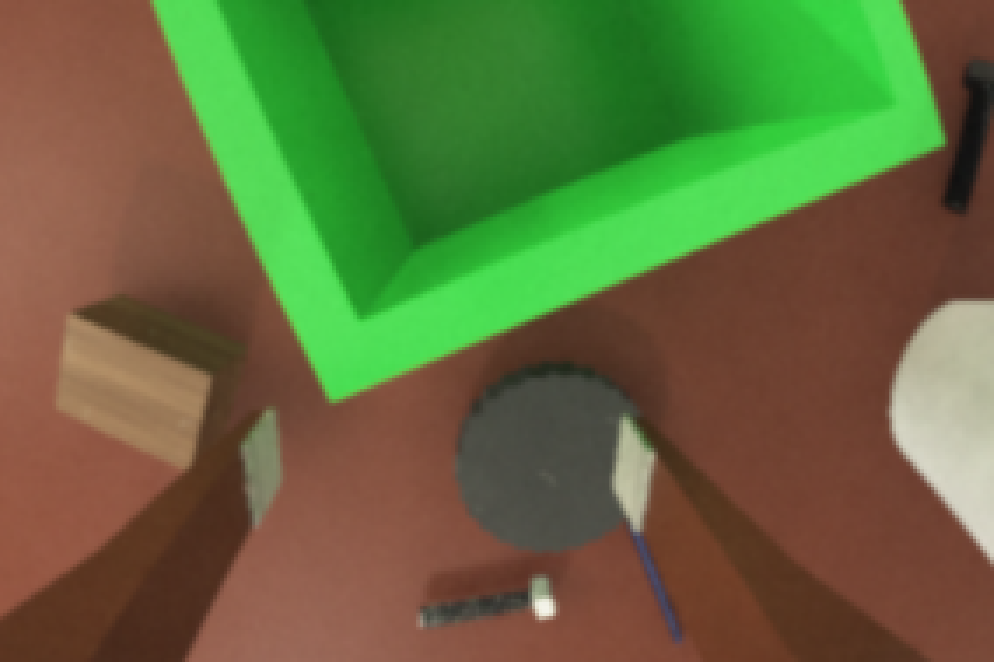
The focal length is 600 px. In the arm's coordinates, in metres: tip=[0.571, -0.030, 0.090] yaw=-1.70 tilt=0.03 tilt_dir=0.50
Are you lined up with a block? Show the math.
Block: at (148, 376)
Spot straight below the gripper: (451, 391)
Gap right in the image ≈ -0.076 m
Gap up in the image ≈ 0.010 m
Image right, in the arm's axes = (cos(yaw), sin(yaw)) = (cos(-1.70), sin(-1.70)) = (-0.129, -0.992)
Image up, in the arm's axes = (-sin(yaw), cos(yaw)) = (0.992, -0.129)
Move = gap right × image right + gap up × image up = -0.076 × (-0.129, -0.992) + 0.010 × (0.992, -0.129) = (0.020, 0.074) m
Target = tip + move = (0.571, -0.030) + (0.020, 0.074) = (0.591, 0.044) m
Distance to move = √(0.020² + 0.074²) = 0.077 m
Lined up (within 0.02 m)? 0.077 ≥ 0.02, so no
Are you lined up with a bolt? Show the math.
Bolt: at (491, 604)
Spot straight below the gripper: (451, 391)
Gap right in the image ≈ 0.014 m
Gap up in the image ≈ -0.068 m
Image right, in the arm's axes = (cos(yaw), sin(yaw)) = (cos(-1.70), sin(-1.70)) = (-0.129, -0.992)
Image up, in the arm's axes = (-sin(yaw), cos(yaw)) = (0.992, -0.129)
Move = gap right × image right + gap up × image up = 0.014 × (-0.129, -0.992) + (-0.068) × (0.992, -0.129) = (-0.069, -0.005) m
Target = tip + move = (0.571, -0.030) + (-0.069, -0.005) = (0.502, -0.035) m
Distance to move = √((-0.069)² + (-0.005)²) = 0.069 m
Lined up (within 0.02 m)? 0.069 ≥ 0.02, so no
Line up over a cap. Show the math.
Cap: at (544, 457)
Spot straight below the gripper: (451, 391)
Gap right in the image ≈ 0.025 m
Gap up in the image ≈ -0.015 m
Image right, in the arm's axes = (cos(yaw), sin(yaw)) = (cos(-1.70), sin(-1.70)) = (-0.129, -0.992)
Image up, in the arm's axes = (-sin(yaw), cos(yaw)) = (0.992, -0.129)
Move = gap right × image right + gap up × image up = 0.025 × (-0.129, -0.992) + (-0.015) × (0.992, -0.129) = (-0.018, -0.023) m
Target = tip + move = (0.571, -0.030) + (-0.018, -0.023) = (0.553, -0.053) m
Distance to move = √((-0.018)² + (-0.023)²) = 0.029 m
Lined up already (within 0.02 m)? 0.029 ≥ 0.02, so no
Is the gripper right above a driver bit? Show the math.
Driver bit: at (656, 583)
Spot straight below the gripper: (451, 391)
Gap right in the image ≈ 0.068 m
Gap up in the image ≈ -0.066 m
Image right, in the arm's axes = (cos(yaw), sin(yaw)) = (cos(-1.70), sin(-1.70)) = (-0.129, -0.992)
Image up, in the arm's axes = (-sin(yaw), cos(yaw)) = (0.992, -0.129)
Move = gap right × image right + gap up × image up = 0.068 × (-0.129, -0.992) + (-0.066) × (0.992, -0.129) = (-0.074, -0.059) m
Target = tip + move = (0.571, -0.030) + (-0.074, -0.059) = (0.497, -0.089) m
Distance to move = √((-0.074)² + (-0.059)²) = 0.095 m
Lined up (within 0.02 m)? 0.095 ≥ 0.02, so no
